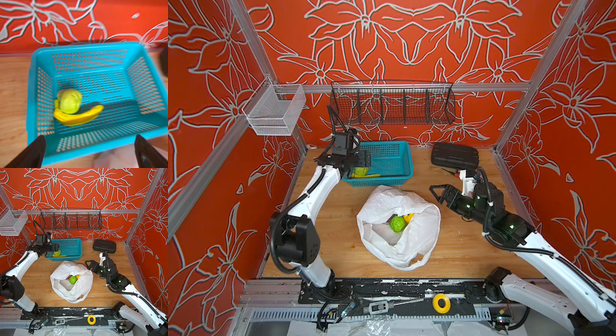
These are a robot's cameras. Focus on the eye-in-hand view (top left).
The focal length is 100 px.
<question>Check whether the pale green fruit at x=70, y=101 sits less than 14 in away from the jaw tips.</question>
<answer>Yes</answer>
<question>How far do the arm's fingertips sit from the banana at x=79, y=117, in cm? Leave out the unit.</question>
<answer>20.1</answer>
